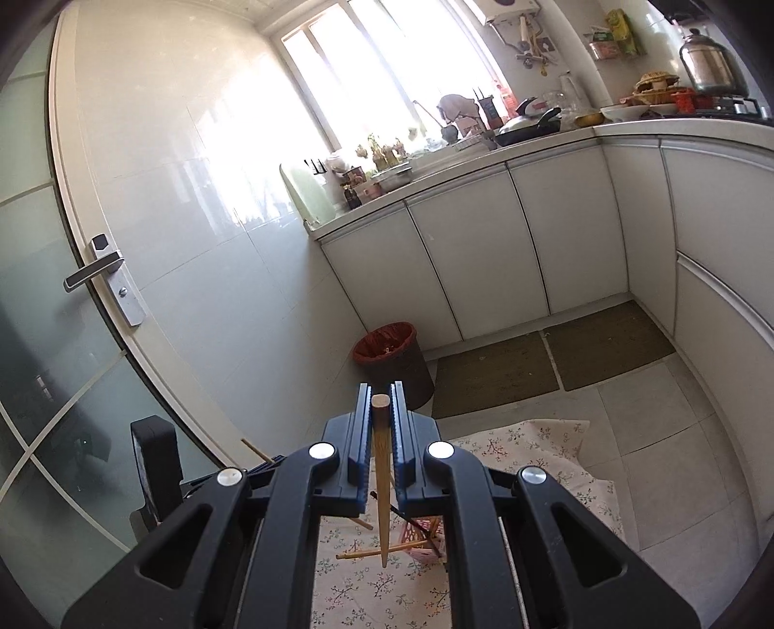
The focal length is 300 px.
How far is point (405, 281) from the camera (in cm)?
120.9
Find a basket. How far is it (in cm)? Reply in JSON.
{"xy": [423, 553], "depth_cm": 35.7}
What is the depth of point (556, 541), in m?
0.040
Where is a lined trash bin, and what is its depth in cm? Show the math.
Pixel: (396, 359)
Edge pixels: (366, 378), (424, 359)
Span in pixels = √((424 − 366)² + (378 − 359)²) = 61 px
True span ≈ 23.5 cm
Depth = focal length × true span ÷ span in pixels = 300 × 23.5 ÷ 61 = 115.6 cm
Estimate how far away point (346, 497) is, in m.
0.062
